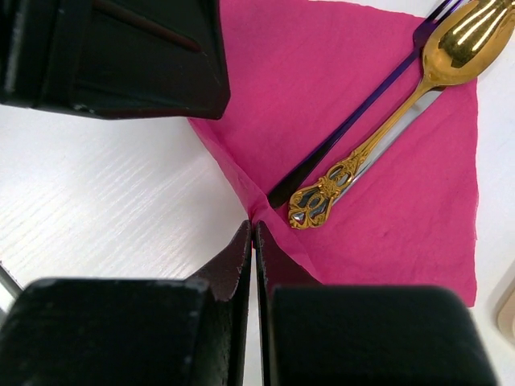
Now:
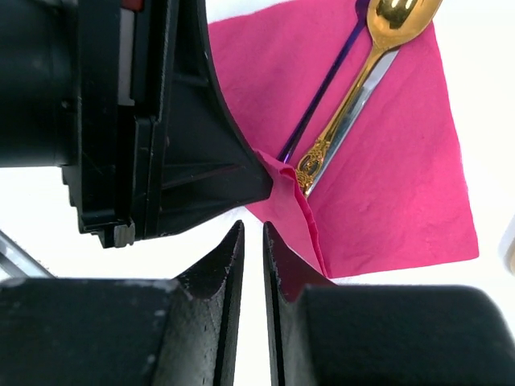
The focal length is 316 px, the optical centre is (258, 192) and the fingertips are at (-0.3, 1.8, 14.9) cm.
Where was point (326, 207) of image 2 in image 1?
[344, 223]
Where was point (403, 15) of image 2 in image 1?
[467, 56]
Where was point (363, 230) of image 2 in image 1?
[376, 256]
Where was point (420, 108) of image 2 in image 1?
[450, 150]
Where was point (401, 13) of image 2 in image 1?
[465, 53]
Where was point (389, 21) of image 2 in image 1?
[452, 57]
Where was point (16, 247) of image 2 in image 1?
out of view
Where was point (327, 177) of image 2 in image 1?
[352, 192]
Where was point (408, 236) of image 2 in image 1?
[418, 272]
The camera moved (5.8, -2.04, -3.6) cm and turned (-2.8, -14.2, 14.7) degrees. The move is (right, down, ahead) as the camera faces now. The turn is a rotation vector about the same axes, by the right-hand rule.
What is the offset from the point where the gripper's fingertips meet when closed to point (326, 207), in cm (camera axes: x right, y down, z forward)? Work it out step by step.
Same point in image 1: (344, 223)
Lens distortion: small
With the camera's turn undone = (344, 223) rotated by (2.8, 14.2, -14.7) degrees = (439, 174)
Shift in x = 439 - 326 = 113 px
Pixels from centre = 439 - 258 = 181 px
Depth = (focal length * move right - pixels from centre * move ahead) / shift = (316 * 5.8 - 181 * (-3.6)) / 113 = (1832.8 - (-651.6)) / 113 = 2484.4 / 113 = 22.0 cm
Right of the camera = (x - centre x) * depth / focal length = (326 - 258) * 22.0 / 316 = 4.7 cm
Down from the camera = (y - centre y) * depth / focal length = (207 - 192) * 22.0 / 316 = 1.0 cm
Offset = (right, down, depth) - fingertips = (4.7, 1.0, 22.0) - (-0.3, 1.8, 14.9) = (5.0, -0.8, 7.1) cm
Between the fingers? no
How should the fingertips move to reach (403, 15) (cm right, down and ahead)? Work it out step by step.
Same point in image 1: (467, 56)
Lens distortion: small
With the camera's turn undone = (467, 56) rotated by (2.8, 14.2, -14.7) degrees = (554, -69)
Shift in x = 554 - 403 = 151 px
Pixels from centre = 554 - 258 = 296 px
Depth = (focal length * move right - pixels from centre * move ahead) / shift = (316 * 5.8 - 296 * (-3.6)) / 151 = (1832.8 - (-1065.6)) / 151 = 2898.4 / 151 = 19.2 cm
Right of the camera: about 8.9 cm
Down from the camera: about -10.9 cm
Offset = (right, down, depth) - fingertips = (8.9, -10.9, 19.2) - (-0.3, 1.8, 14.9) = (9.2, -12.7, 4.3) cm
Between the fingers? no
